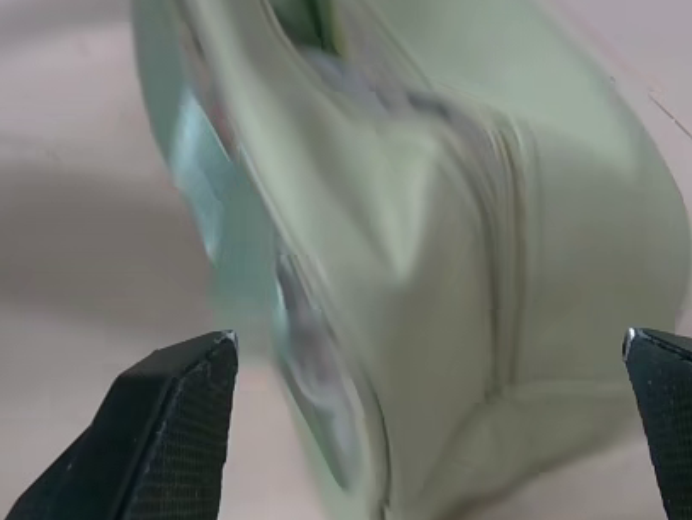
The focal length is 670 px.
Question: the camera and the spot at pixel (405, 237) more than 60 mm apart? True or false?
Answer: true

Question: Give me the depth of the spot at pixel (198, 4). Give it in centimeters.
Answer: approx. 16.5 cm

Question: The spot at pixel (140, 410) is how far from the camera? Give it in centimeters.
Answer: approx. 7.3 cm

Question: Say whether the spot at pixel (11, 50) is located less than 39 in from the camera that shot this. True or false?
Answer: true

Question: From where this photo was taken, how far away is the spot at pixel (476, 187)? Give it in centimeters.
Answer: approx. 15.5 cm

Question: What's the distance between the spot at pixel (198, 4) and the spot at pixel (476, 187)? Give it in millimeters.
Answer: approx. 81 mm

